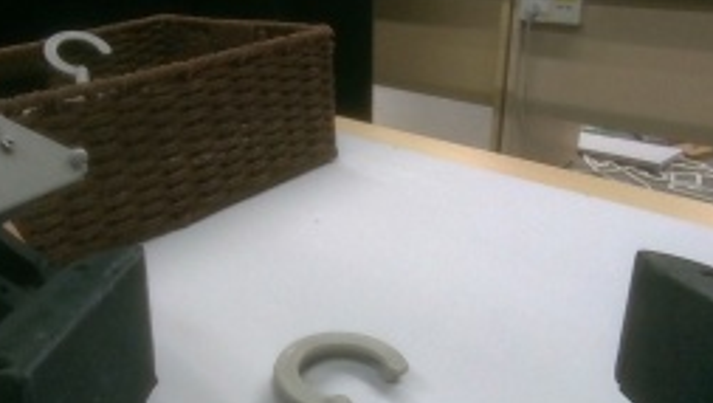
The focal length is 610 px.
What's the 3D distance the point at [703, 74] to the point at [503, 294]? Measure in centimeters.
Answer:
~151.7cm
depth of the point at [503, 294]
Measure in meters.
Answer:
~0.382m
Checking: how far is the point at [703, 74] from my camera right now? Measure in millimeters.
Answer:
~1618mm
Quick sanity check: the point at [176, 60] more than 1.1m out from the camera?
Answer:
nope
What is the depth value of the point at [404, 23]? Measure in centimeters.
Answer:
~208.5cm
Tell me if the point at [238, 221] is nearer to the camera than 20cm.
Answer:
nope
